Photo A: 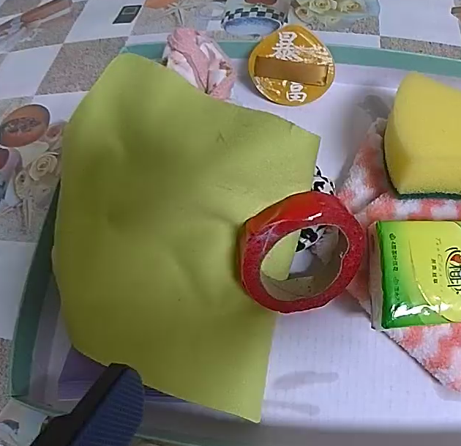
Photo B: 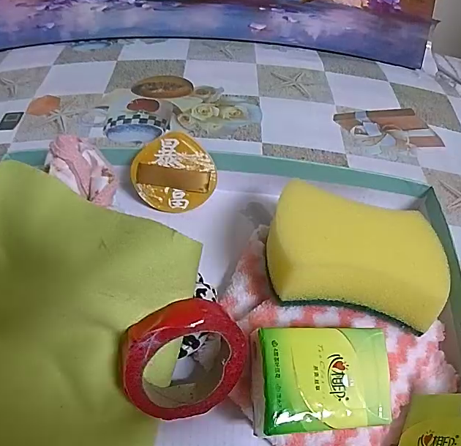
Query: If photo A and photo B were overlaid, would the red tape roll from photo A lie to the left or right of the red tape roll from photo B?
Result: right
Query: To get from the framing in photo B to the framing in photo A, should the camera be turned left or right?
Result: left
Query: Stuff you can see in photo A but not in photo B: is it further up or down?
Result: down
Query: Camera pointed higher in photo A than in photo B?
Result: no
